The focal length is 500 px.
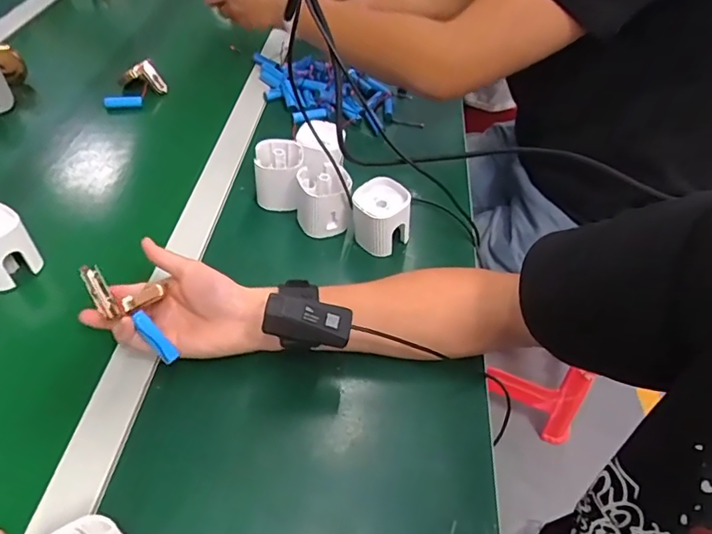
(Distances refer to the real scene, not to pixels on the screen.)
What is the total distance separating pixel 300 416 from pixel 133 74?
1.938ft

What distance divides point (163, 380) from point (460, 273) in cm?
27.8

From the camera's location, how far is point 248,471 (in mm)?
402

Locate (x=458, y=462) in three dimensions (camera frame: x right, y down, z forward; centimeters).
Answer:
(8.4, 16.0, 41.2)

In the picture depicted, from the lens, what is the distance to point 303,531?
1.239ft

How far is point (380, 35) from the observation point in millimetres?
605

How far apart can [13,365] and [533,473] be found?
1.188 metres

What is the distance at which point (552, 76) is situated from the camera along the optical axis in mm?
648

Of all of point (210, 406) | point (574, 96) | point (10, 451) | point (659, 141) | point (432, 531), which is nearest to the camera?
point (432, 531)

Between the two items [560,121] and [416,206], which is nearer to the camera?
[416,206]

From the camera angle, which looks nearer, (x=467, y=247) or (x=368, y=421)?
(x=368, y=421)

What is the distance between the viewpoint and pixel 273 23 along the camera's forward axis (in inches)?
30.00

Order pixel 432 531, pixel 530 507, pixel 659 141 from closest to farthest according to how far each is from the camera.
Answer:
pixel 432 531, pixel 659 141, pixel 530 507

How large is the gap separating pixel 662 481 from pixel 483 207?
70.6 cm

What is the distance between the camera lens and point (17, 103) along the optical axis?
0.740 m

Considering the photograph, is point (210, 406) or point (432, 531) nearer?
point (432, 531)

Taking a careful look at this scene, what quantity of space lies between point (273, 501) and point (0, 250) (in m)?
0.342

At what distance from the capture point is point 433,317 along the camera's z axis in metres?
0.442

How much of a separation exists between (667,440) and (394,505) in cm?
20.0

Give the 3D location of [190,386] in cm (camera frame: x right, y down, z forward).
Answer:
(-14.4, 10.4, 43.8)

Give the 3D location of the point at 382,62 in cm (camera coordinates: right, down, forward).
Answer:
(3.5, -26.9, 66.5)

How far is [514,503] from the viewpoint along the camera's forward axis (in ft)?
4.356

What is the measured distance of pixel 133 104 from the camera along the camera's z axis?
2.420 ft
